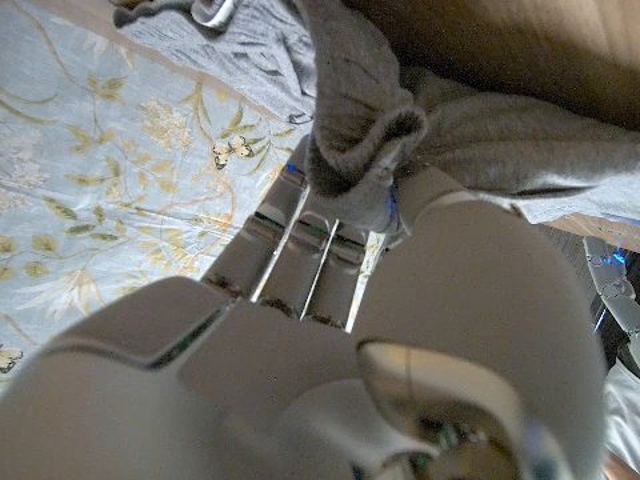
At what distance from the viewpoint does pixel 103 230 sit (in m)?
0.587

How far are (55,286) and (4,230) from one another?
0.109 metres

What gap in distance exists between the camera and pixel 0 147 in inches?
19.49

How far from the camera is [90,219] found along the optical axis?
0.573 meters

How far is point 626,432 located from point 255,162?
1.762m

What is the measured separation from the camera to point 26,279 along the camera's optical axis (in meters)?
0.556

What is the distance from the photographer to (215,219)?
0.681 metres

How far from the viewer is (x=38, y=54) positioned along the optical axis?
0.485 meters

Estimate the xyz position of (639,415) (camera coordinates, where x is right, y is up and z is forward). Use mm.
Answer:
(1327, -673, 1092)

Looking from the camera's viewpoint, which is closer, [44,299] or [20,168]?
[20,168]

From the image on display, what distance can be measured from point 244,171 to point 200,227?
5.81 inches

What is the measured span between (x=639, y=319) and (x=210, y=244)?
70.6 centimetres

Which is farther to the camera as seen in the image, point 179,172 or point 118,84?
point 179,172

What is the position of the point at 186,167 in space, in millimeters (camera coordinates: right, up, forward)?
(-262, 132, 622)

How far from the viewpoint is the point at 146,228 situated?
621 mm

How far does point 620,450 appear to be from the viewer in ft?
3.715
